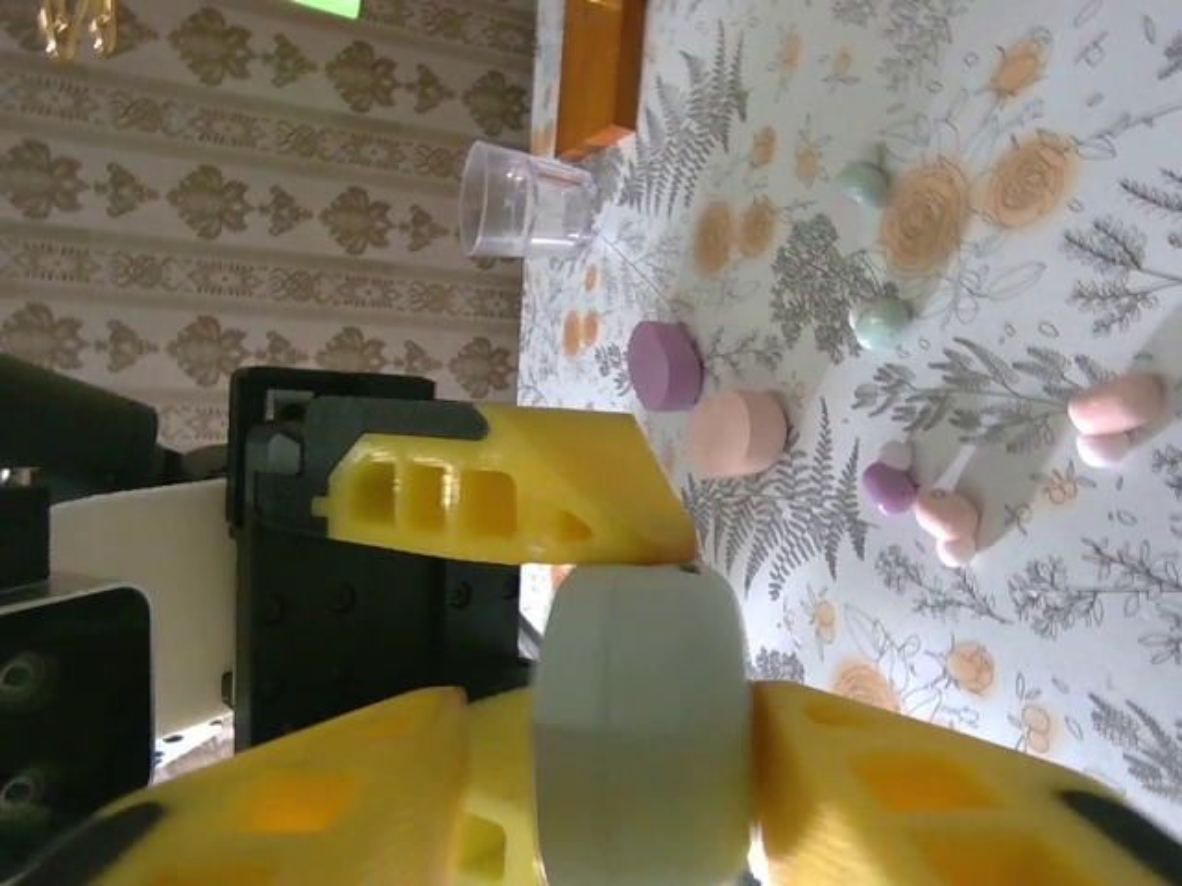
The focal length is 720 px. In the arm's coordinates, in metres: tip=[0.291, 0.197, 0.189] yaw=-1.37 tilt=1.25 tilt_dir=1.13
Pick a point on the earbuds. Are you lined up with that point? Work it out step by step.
Earbuds: pixel (887, 486)
Where the gripper would land, going straight down: right of the image
Error right in the image ≈ -0.113 m
Error up in the image ≈ 0.045 m
Image right, in the arm's axes = (cos(yaw), sin(yaw)) = (cos(-1.37), sin(-1.37)) = (0.199, -0.980)
Image up, in the arm's axes = (-sin(yaw), cos(yaw)) = (0.980, 0.199)
Move = error right × image right + error up × image up = -0.113 × (0.199, -0.980) + 0.045 × (0.980, 0.199) = (0.022, 0.120) m
Target = tip + move = (0.291, 0.197) + (0.022, 0.120) = (0.313, 0.317) m
Distance to move = √(0.022² + 0.120²) = 0.122 m
Lined up (within 0.02 m)? 0.122 ≥ 0.02, so no
